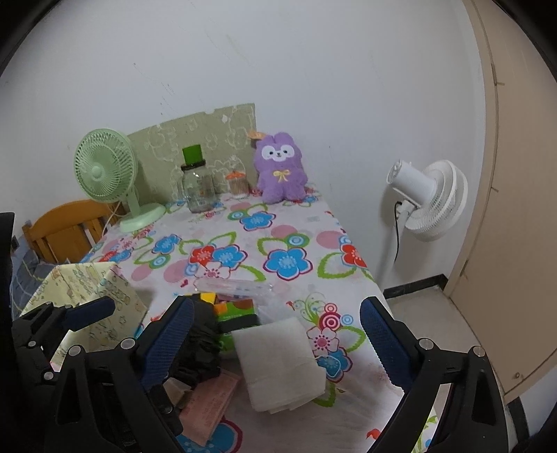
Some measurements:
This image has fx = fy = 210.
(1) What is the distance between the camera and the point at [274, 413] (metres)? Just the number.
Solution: 0.157
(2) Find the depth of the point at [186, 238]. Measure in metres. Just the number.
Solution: 0.463
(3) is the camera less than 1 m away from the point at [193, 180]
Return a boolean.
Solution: True
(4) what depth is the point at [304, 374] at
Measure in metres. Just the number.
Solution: 0.165
